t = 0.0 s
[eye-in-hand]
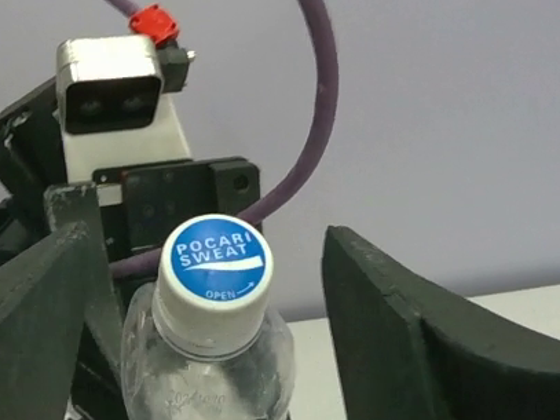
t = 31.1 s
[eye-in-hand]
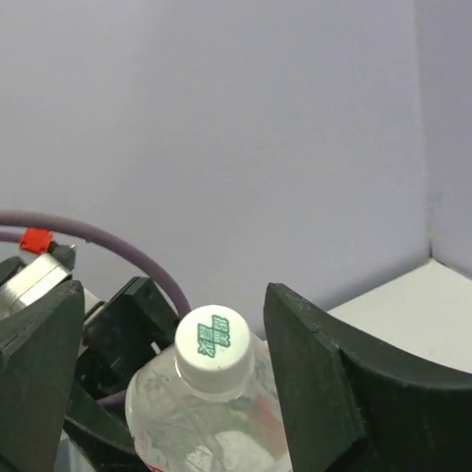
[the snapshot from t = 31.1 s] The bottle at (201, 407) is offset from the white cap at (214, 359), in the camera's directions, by 0.4cm to the left, 2.7cm down and 2.1cm forward.
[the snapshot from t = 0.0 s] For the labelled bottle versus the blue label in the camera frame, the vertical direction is down.
